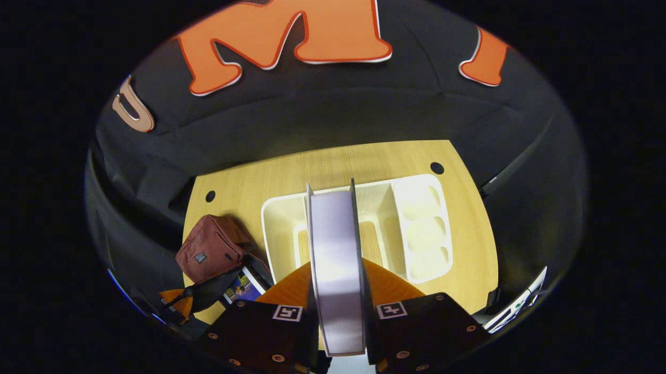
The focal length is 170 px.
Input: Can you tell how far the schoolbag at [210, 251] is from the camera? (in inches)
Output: Looks like 14.1 inches.
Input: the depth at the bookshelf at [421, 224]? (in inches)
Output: 11.0 inches, roughly.
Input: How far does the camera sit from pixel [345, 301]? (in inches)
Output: 3.2 inches or so.
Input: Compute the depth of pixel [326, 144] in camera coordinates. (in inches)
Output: Roughly 20.0 inches.
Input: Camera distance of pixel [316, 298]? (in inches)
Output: Estimated at 3.1 inches.
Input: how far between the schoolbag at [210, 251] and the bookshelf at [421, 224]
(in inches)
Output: That's roughly 20.9 inches.
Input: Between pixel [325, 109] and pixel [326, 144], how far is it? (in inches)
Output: approx 6.9 inches
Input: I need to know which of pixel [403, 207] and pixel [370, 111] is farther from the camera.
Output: Pixel [370, 111] lies farther out.
